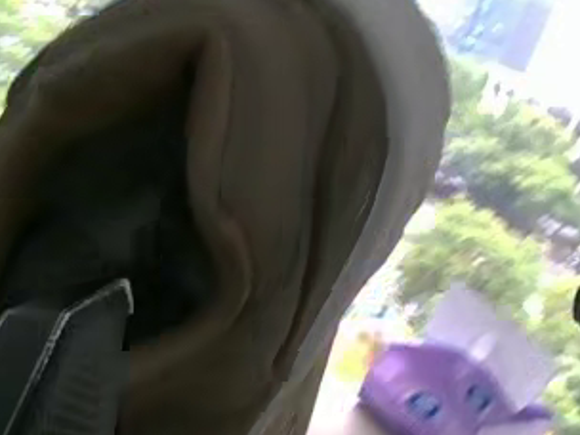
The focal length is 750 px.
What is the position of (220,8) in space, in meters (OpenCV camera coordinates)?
(-0.014, -0.042, 0.155)

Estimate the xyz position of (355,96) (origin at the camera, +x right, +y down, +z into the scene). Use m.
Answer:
(0.015, -0.027, 0.170)

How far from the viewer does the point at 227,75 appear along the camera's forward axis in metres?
0.149

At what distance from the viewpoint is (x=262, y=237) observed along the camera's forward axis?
5.85 inches

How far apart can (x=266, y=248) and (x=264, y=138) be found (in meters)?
0.022

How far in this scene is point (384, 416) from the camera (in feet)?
2.051

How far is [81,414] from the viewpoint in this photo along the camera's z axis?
81 mm

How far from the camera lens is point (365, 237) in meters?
0.186

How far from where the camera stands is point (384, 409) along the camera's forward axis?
618 millimetres

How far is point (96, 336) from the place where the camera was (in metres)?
0.089

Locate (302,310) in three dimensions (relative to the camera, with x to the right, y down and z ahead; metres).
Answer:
(0.003, 0.020, 0.163)

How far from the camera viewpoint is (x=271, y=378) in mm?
158

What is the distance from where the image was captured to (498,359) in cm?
58.5
